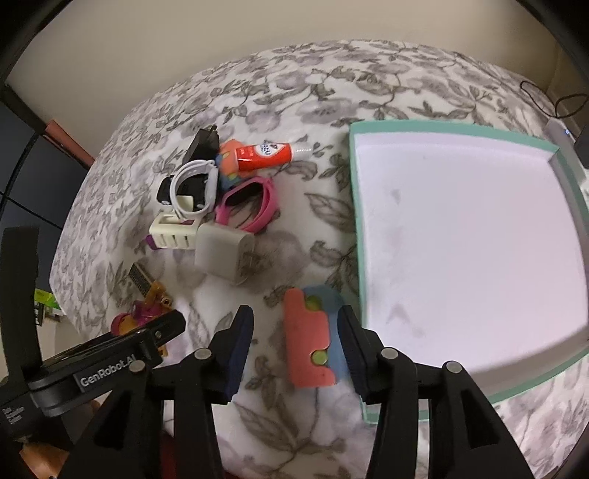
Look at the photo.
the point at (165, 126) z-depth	35 cm
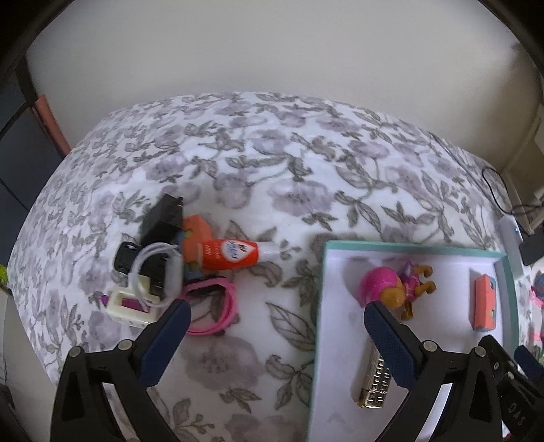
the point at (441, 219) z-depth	22 cm
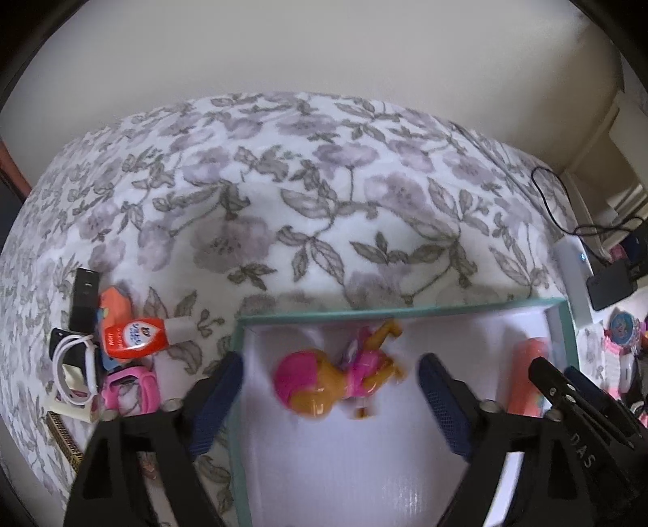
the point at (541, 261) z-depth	21 cm
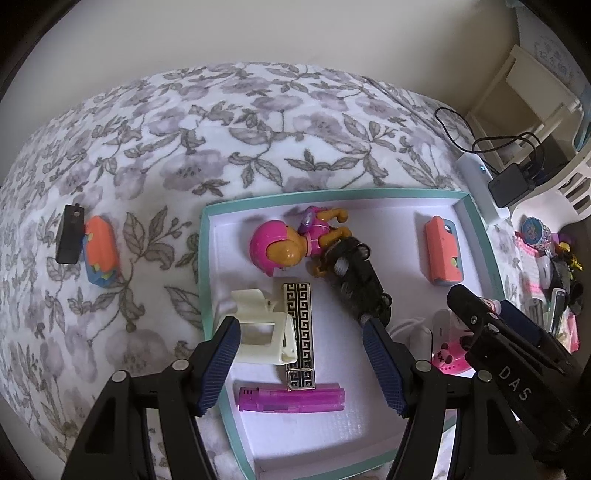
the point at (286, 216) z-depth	20 cm
